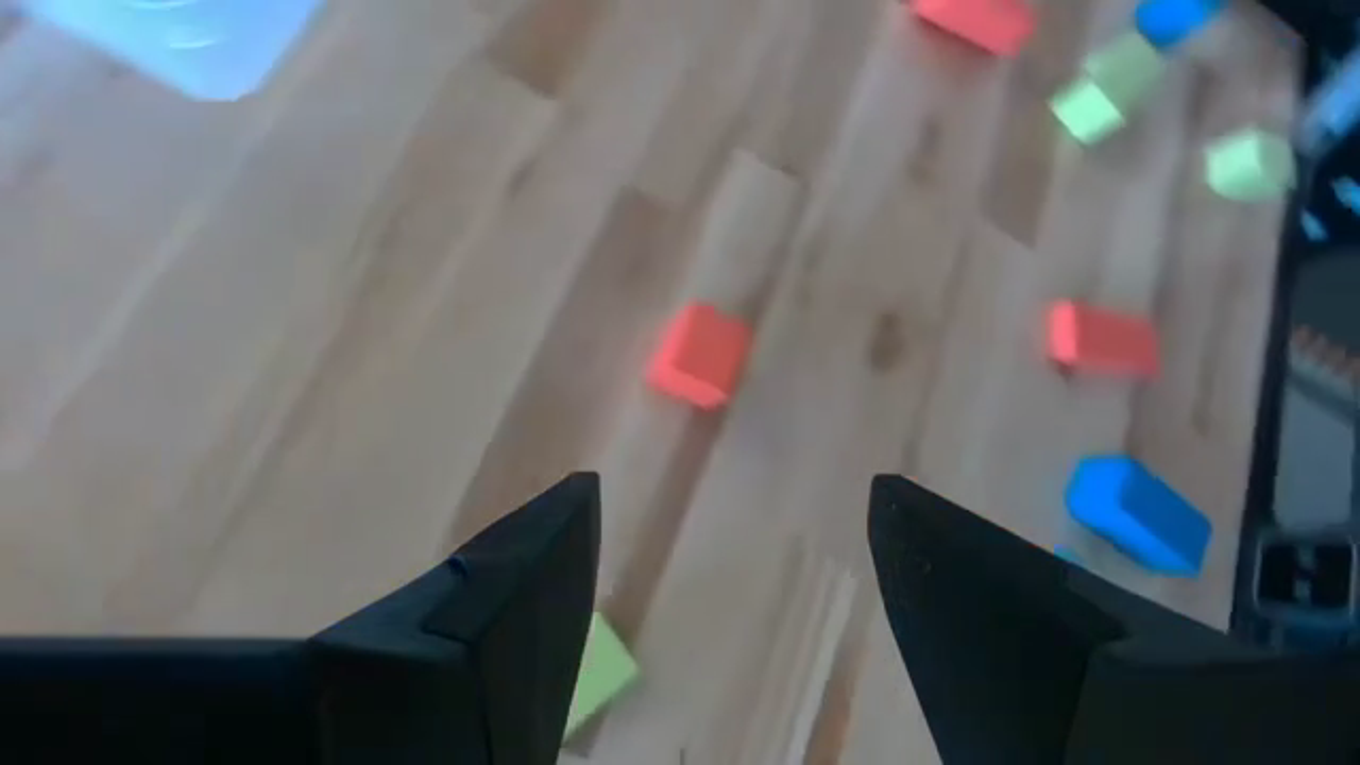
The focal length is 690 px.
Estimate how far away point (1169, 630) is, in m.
0.063
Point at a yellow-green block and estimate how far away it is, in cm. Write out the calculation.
Pixel: (1248, 158)
Edges: (1250, 128), (1250, 200)
Size in the image = 200 - 128 = 72 px
Real size ≈ 4.5 cm
Distance from the camera = focal length * real size / size in the image = 690 * 4.5 / 72 = 43.1 cm
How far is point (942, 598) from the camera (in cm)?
8.5
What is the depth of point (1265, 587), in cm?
37.7
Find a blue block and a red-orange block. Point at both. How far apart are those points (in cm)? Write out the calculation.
Blue block: at (1127, 506), depth ≈ 33.7 cm
Red-orange block: at (706, 343), depth ≈ 28.6 cm
Difference in the image plane ≈ 22.3 cm
Depth difference = 33.7 - 28.6 = 5.1 cm
Distance = sqrt(difference in the image plane^2 + depth difference^2) = sqrt(22.3^2 + 5.1^2) = 22.9 cm
